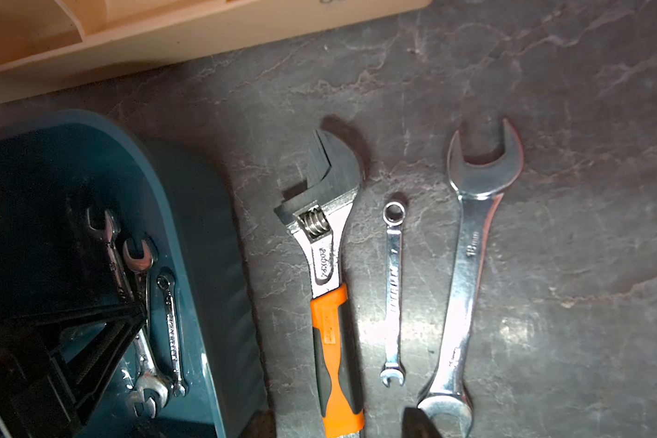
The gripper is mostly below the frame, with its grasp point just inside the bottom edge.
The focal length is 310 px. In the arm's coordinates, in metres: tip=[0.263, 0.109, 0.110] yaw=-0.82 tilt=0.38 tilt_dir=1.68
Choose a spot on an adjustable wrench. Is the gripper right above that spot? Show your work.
Adjustable wrench: pixel (313, 216)
Going straight down, the gripper lands at: (388, 302)
Offset right in the image ≈ -0.043 m
Offset up in the image ≈ 0.048 m
Image right, in the arm's axes = (cos(yaw), sin(yaw)) = (cos(-0.82), sin(-0.82)) = (0.682, -0.731)
Image up, in the arm's axes = (-sin(yaw), cos(yaw)) = (0.731, 0.682)
Move = offset right × image right + offset up × image up = -0.043 × (0.682, -0.731) + 0.048 × (0.731, 0.682) = (0.006, 0.064) m
New position = tip + move = (0.263, 0.109) + (0.006, 0.064) = (0.269, 0.173) m
Distance to move = √(0.006² + 0.064²) = 0.064 m
Lined up (within 0.02 m)? 0.064 ≥ 0.02, so no
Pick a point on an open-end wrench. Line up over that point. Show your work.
Open-end wrench: pixel (165, 278)
Going straight down, the gripper lands at: (388, 302)
Offset right in the image ≈ -0.164 m
Offset up in the image ≈ -0.001 m
Image right, in the arm's axes = (cos(yaw), sin(yaw)) = (cos(-0.82), sin(-0.82)) = (0.682, -0.731)
Image up, in the arm's axes = (-sin(yaw), cos(yaw)) = (0.731, 0.682)
Move = offset right × image right + offset up × image up = -0.164 × (0.682, -0.731) + (-0.001) × (0.731, 0.682) = (-0.113, 0.119) m
New position = tip + move = (0.263, 0.109) + (-0.113, 0.119) = (0.150, 0.228) m
Distance to move = √((-0.113)² + 0.119²) = 0.164 m
Lined up before the move (within 0.02 m)? 0.164 ≥ 0.02, so no
